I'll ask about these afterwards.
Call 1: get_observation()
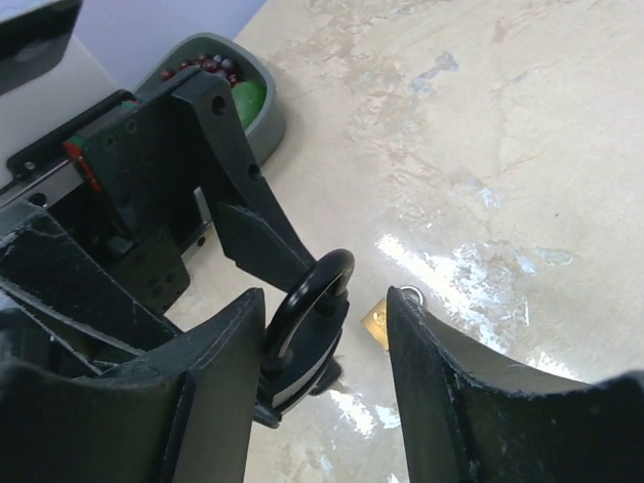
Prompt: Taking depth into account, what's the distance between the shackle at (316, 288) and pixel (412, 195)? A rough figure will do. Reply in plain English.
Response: The estimated distance from pixel (412, 195) to the shackle at (316, 288) is 30 cm.

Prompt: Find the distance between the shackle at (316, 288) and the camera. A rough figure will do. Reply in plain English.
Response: The scene depth at the shackle at (316, 288) is 12 cm.

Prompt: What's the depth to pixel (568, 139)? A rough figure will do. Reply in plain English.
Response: From the lens, pixel (568, 139) is about 35 cm away.

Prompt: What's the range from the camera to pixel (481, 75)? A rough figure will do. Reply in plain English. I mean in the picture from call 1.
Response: Looking through the camera, pixel (481, 75) is about 41 cm away.

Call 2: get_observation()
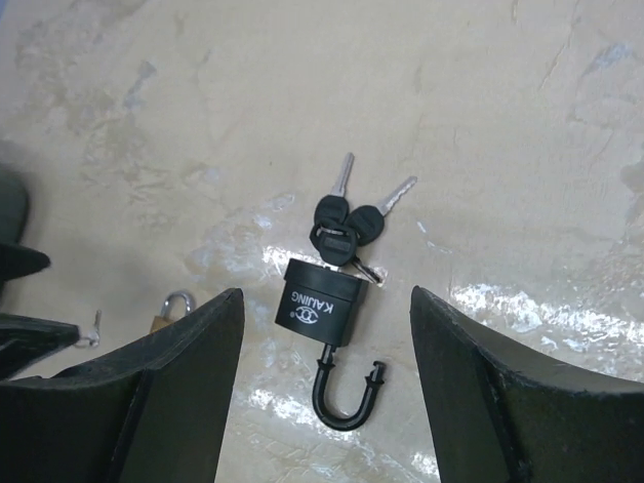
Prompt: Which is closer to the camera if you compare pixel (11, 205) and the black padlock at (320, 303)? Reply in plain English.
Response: Comparing how far pixel (11, 205) and the black padlock at (320, 303) are from the camera, the nearer is the black padlock at (320, 303).

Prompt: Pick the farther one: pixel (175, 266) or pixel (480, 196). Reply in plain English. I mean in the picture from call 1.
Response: For pixel (175, 266) versus pixel (480, 196), the deeper object is pixel (480, 196).

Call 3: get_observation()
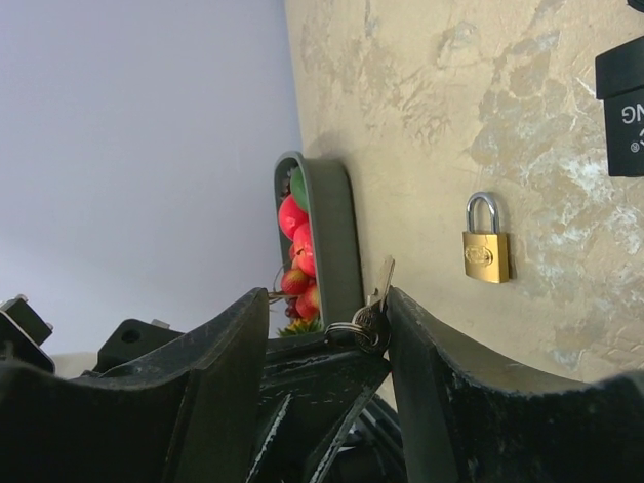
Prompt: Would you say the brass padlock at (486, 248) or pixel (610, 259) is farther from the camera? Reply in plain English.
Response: Between the brass padlock at (486, 248) and pixel (610, 259), the greater distance from the camera belongs to the brass padlock at (486, 248).

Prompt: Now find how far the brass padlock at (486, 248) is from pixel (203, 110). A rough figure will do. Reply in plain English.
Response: The segment joining pixel (203, 110) and the brass padlock at (486, 248) has a length of 61 cm.

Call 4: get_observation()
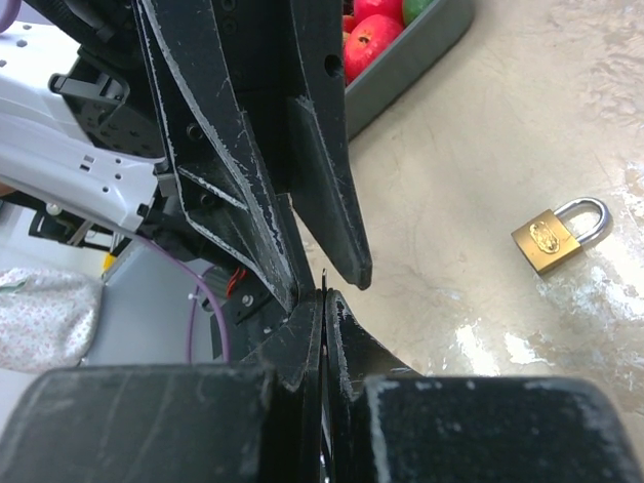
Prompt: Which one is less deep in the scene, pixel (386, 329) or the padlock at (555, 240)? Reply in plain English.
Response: From the camera's viewpoint, the closer of pixel (386, 329) and the padlock at (555, 240) is the padlock at (555, 240).

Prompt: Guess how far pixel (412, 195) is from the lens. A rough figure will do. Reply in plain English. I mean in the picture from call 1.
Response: Pixel (412, 195) lies at roughly 40 cm from the camera.

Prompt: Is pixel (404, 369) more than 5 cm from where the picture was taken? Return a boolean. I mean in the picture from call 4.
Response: true

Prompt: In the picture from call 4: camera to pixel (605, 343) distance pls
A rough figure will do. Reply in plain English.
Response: Pixel (605, 343) lies at roughly 23 cm from the camera.

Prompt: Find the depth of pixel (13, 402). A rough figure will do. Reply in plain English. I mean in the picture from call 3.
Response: The camera sees pixel (13, 402) at a depth of 4 cm.

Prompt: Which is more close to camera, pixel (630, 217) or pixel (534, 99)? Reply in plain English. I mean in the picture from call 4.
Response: Checking pixel (630, 217) against pixel (534, 99), the one with less depth is pixel (630, 217).

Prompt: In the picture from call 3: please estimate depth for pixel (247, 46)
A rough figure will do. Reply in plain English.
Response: The estimated depth of pixel (247, 46) from the camera is 74 cm.

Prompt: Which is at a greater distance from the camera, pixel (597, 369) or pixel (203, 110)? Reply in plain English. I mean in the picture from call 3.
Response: Between pixel (597, 369) and pixel (203, 110), the one lying at greater depth is pixel (203, 110).

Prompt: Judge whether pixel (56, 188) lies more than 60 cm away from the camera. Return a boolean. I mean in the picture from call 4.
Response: false

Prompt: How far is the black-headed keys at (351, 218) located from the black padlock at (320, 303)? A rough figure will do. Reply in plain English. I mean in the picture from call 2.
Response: The segment joining the black-headed keys at (351, 218) and the black padlock at (320, 303) has a length of 7 cm.

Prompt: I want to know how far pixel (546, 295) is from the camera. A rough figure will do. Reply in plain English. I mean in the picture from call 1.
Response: From where the picture was taken, pixel (546, 295) is about 31 cm away.

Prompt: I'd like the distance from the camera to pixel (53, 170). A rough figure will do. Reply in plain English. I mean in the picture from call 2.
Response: The scene depth at pixel (53, 170) is 46 cm.

